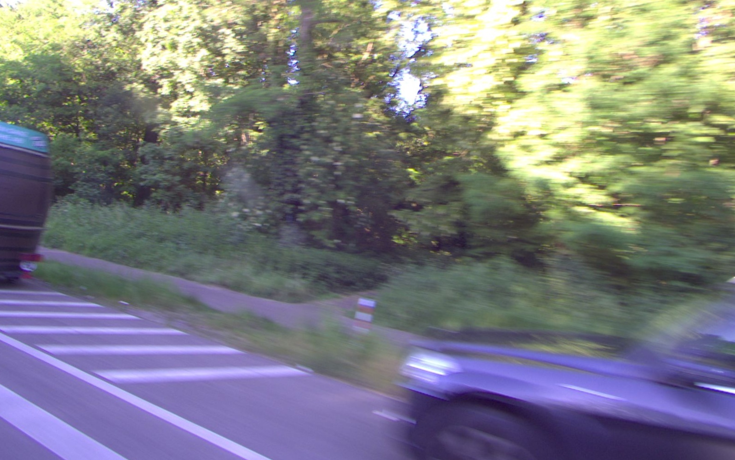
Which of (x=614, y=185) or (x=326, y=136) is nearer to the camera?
(x=614, y=185)

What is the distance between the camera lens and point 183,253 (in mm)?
13060

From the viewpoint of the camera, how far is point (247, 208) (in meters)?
14.9

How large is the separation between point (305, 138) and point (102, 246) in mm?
7205

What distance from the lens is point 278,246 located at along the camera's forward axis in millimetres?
13714

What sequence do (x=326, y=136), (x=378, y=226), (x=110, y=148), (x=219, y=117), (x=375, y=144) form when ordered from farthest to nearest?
(x=110, y=148)
(x=378, y=226)
(x=375, y=144)
(x=326, y=136)
(x=219, y=117)

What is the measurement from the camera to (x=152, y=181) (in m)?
18.6

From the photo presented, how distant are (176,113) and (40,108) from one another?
633cm

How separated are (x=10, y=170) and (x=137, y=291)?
2.80m

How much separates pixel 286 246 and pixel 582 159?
8.52 m

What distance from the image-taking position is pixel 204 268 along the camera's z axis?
39.3 ft

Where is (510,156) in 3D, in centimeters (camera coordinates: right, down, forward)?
(307, -152, 1003)

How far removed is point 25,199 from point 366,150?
8.95 m

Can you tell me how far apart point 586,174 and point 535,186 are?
3119mm

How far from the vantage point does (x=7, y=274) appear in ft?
24.0

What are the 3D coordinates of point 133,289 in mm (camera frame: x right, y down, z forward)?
(-4821, 1175, 9091)

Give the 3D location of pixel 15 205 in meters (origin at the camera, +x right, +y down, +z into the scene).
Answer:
(-5.81, -0.39, 7.21)

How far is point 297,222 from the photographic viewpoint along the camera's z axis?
1409 cm

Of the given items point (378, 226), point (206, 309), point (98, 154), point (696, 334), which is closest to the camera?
point (696, 334)

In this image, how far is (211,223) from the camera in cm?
1459

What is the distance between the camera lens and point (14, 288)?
7729 millimetres

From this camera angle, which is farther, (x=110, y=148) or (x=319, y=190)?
(x=110, y=148)

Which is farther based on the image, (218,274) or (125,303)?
(218,274)
